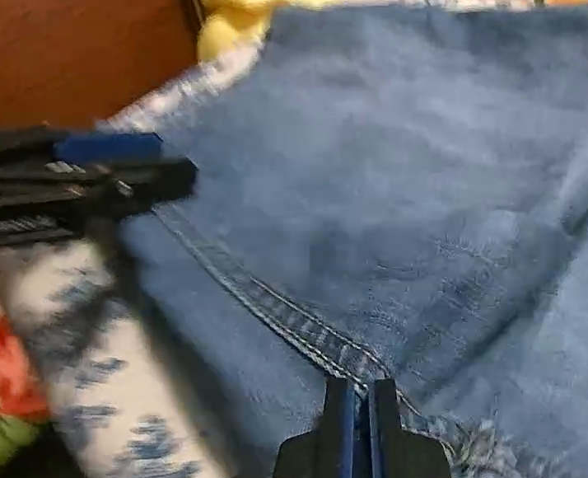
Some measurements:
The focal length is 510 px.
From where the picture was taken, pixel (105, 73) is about 82 cm away.
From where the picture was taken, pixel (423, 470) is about 9 cm away.
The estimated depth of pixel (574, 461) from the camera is 13 cm.
